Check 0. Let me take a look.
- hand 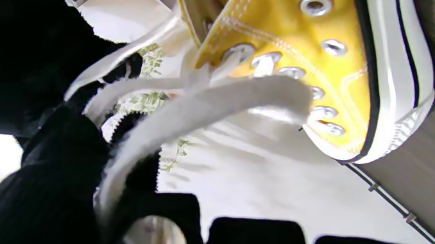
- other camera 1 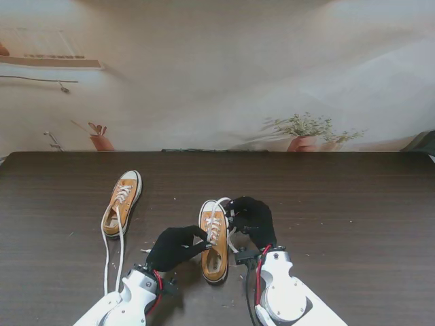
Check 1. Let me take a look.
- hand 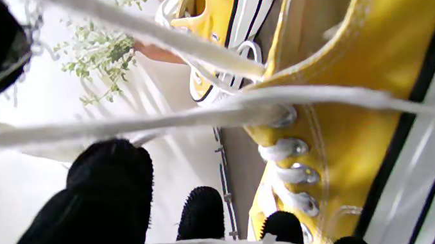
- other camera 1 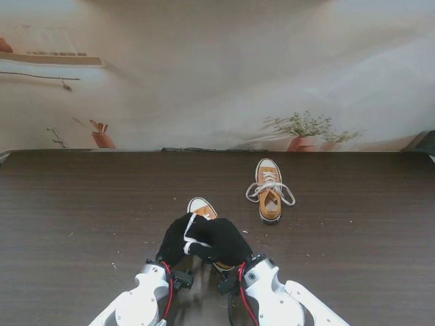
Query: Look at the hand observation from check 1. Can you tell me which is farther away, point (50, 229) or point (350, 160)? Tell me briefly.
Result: Farther: point (350, 160)
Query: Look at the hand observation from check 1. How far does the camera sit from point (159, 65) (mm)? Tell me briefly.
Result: Its depth is about 515 mm.
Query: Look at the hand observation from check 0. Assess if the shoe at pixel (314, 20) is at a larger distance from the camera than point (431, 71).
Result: Nope.
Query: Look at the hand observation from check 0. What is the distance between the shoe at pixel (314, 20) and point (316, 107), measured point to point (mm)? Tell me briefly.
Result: It comes to 61 mm.
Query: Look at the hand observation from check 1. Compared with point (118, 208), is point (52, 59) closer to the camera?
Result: Nope.
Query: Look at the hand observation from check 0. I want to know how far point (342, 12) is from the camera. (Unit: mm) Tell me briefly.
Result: Somewhere near 112 mm.
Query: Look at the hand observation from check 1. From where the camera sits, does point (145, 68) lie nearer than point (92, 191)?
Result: Nope.
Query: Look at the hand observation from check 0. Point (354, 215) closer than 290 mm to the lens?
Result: Nope.
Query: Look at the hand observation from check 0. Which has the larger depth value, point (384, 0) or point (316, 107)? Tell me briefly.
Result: Point (316, 107) is the more distant one.
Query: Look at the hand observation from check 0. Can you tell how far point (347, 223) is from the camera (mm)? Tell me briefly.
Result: About 436 mm from the camera.
